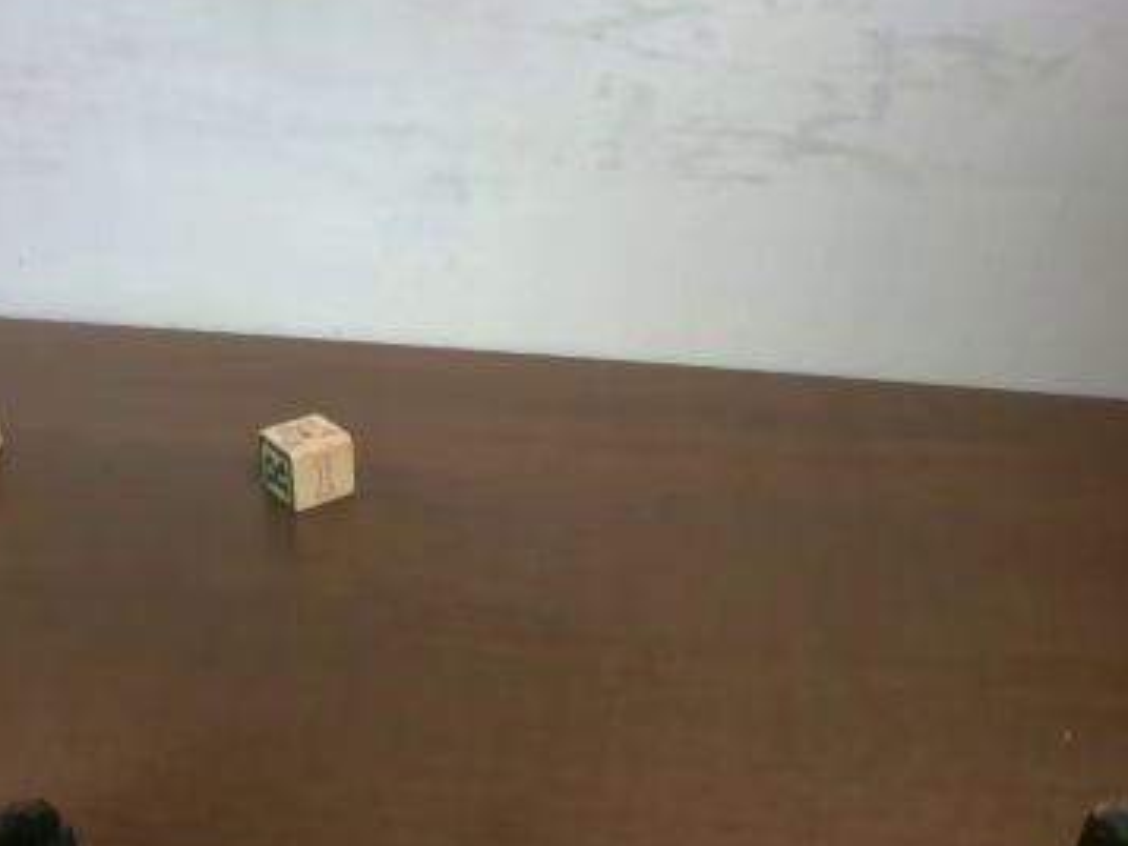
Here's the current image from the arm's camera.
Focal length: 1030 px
The real width of the pale wooden block at (x=304, y=443) is roughly 1.6 inches.
The depth of the pale wooden block at (x=304, y=443) is 17.8 inches.
